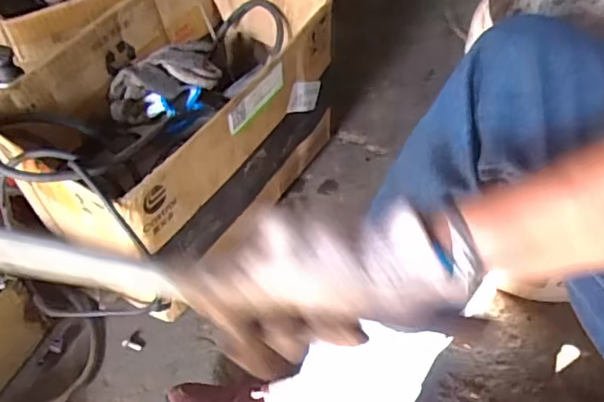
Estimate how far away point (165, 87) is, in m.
0.675
